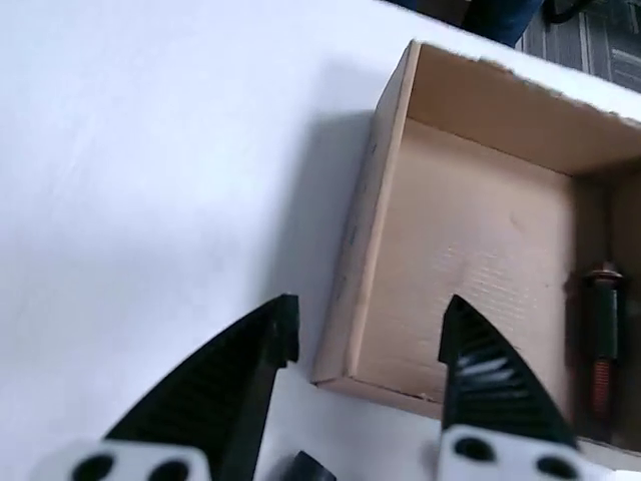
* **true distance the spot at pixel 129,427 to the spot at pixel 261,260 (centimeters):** 13.9
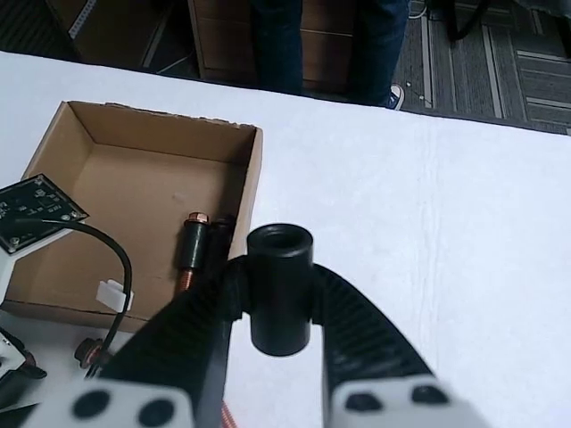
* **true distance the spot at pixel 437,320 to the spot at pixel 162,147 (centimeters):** 25.8
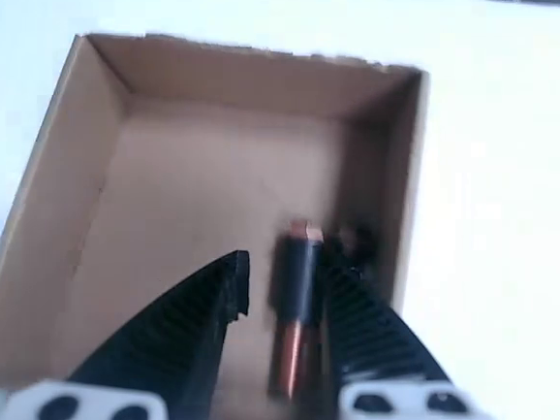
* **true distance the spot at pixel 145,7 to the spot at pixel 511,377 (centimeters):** 27.5
